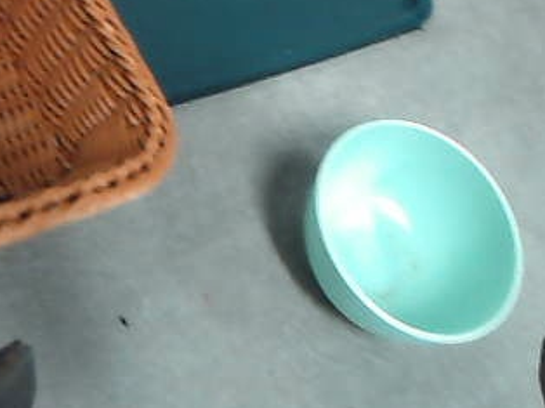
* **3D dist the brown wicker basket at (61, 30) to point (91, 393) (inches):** 6.7
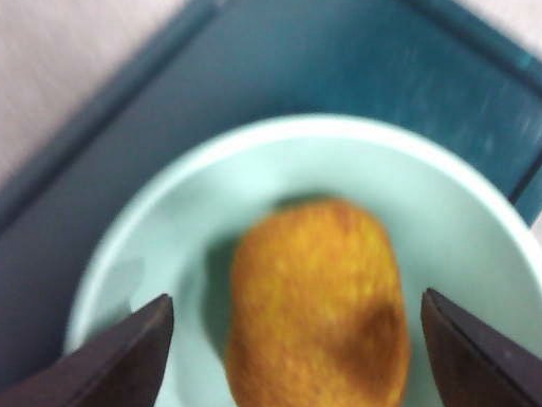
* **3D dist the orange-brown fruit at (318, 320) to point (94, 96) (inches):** 4.9
